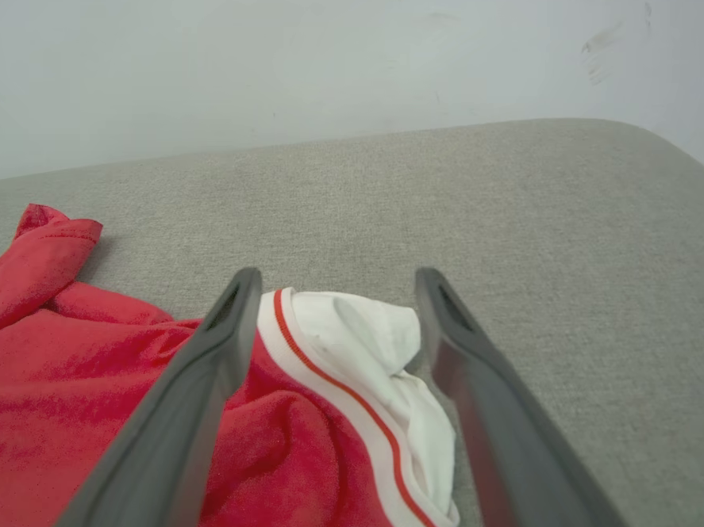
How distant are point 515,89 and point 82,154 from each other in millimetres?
666

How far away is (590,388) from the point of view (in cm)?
18.0

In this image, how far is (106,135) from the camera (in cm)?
57.5

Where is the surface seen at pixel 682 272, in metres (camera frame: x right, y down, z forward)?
(0.192, 0.005, 0.228)

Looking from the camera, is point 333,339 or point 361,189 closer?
point 333,339

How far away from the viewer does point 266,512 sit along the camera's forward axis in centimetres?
14.1

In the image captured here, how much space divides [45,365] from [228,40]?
1.513ft

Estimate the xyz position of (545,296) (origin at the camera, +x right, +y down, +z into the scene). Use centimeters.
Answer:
(10.7, 1.8, 21.8)

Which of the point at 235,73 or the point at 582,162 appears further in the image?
the point at 235,73

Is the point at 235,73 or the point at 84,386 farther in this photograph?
the point at 235,73

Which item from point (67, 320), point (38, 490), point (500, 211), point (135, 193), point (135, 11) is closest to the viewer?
point (38, 490)

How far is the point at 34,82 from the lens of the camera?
0.52 m

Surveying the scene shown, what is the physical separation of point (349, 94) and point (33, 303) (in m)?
0.46

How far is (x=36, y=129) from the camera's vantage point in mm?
566

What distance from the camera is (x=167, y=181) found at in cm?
36.1

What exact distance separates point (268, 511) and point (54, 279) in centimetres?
19.3

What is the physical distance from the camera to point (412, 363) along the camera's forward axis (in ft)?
0.61

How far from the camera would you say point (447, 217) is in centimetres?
27.4

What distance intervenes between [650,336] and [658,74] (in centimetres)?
51.5

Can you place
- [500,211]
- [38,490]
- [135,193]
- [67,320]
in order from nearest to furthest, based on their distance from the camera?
[38,490] < [67,320] < [500,211] < [135,193]

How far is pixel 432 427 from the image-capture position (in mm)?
150

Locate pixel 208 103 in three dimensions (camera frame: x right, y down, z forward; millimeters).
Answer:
(-207, -232, 545)

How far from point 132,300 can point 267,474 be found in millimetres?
135
